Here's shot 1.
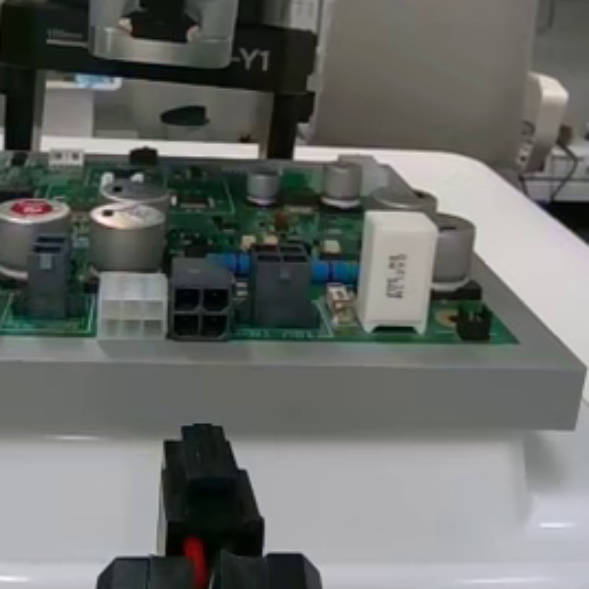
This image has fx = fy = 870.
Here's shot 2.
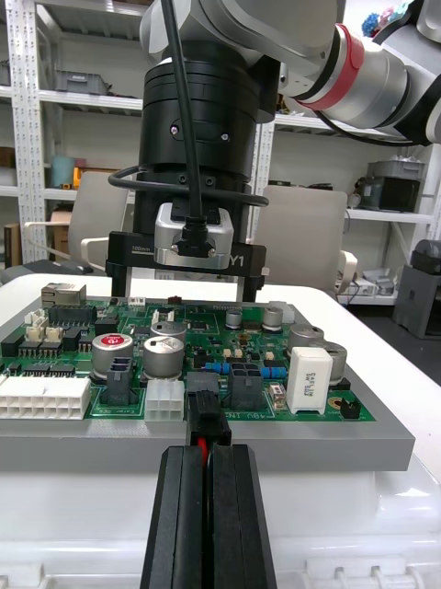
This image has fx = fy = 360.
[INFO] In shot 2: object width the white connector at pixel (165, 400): 0.6 inches
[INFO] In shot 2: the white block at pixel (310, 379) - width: 0.7 inches
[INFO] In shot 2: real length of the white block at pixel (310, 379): 1.0 inches
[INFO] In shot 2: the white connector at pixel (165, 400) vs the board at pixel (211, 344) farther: the board
